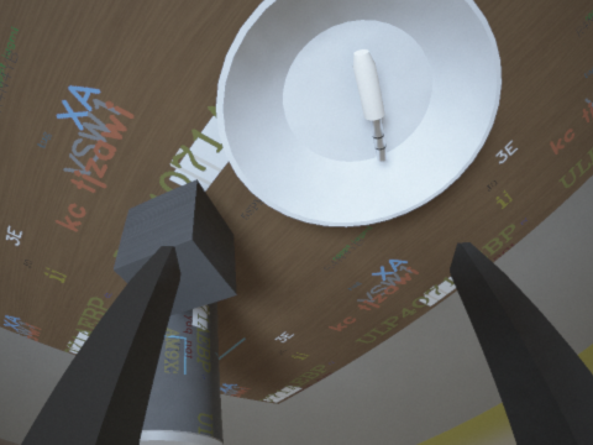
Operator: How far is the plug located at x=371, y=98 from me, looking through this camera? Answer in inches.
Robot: about 6.9 inches
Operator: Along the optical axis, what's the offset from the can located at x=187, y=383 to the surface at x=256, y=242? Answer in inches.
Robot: about 2.1 inches
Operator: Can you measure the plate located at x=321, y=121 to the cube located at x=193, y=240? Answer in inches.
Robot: about 3.5 inches
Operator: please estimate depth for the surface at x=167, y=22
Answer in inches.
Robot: about 5.8 inches
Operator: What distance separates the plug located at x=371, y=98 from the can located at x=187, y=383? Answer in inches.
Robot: about 7.3 inches
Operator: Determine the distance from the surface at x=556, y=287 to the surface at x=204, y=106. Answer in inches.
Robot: about 93.6 inches
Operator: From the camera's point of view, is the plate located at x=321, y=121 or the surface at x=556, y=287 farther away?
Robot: the surface at x=556, y=287
